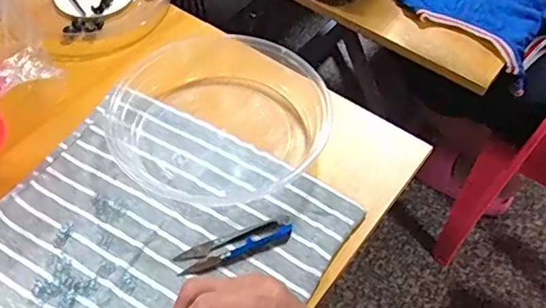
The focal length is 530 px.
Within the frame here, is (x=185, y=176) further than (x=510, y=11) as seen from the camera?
No

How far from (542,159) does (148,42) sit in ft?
1.812

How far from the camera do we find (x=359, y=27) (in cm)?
69.8

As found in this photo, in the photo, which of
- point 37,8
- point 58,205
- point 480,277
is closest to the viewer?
point 58,205

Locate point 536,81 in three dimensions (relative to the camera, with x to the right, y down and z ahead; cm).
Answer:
(35.9, -9.9, 72.4)

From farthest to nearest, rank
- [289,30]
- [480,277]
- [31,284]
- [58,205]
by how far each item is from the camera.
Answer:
[289,30] → [480,277] → [58,205] → [31,284]

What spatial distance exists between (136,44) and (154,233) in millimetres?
231

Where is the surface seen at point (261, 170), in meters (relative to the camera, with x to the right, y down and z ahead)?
(-0.011, 0.015, 0.499)

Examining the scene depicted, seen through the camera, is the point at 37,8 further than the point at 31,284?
Yes

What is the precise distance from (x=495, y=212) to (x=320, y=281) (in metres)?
0.793

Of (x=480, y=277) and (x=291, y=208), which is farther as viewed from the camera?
(x=480, y=277)

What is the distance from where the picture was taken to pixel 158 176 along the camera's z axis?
1.629 ft

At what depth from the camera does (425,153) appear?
1.726 ft

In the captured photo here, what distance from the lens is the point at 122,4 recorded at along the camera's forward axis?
0.648 meters

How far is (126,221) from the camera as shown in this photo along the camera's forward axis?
46.7cm

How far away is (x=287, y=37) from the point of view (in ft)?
4.779

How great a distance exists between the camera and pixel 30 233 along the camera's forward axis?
459mm

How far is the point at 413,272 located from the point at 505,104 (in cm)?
40.3

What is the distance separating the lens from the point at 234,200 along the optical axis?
48.1 centimetres

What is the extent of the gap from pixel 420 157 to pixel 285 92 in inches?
5.96

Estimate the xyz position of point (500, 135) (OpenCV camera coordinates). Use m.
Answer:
(0.342, -0.027, 0.802)

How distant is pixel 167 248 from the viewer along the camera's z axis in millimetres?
452

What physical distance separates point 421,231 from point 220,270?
0.733 metres
